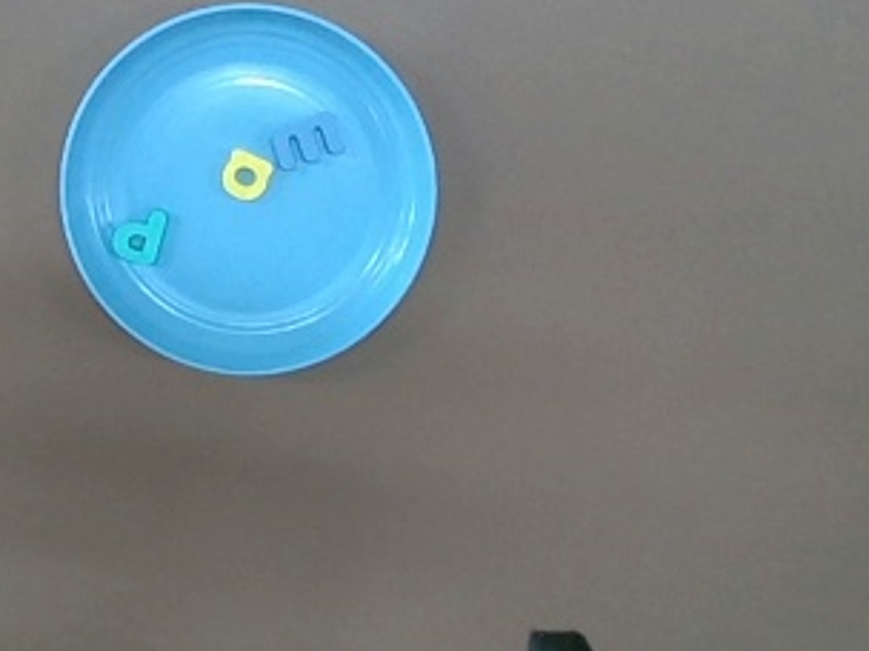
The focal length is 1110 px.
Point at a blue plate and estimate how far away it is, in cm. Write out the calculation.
Pixel: (250, 169)
Edge pixels: (116, 57), (381, 322)
Apparent size = √((381 - 116)² + (322 - 57)²) = 375 px
Real size ≈ 19.7 cm
Distance from the camera = focal length × real size / apparent size = 1110 × 19.7 / 375 = 58.3 cm
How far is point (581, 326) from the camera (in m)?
0.625
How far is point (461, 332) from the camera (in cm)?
62.4
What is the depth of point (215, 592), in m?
0.648
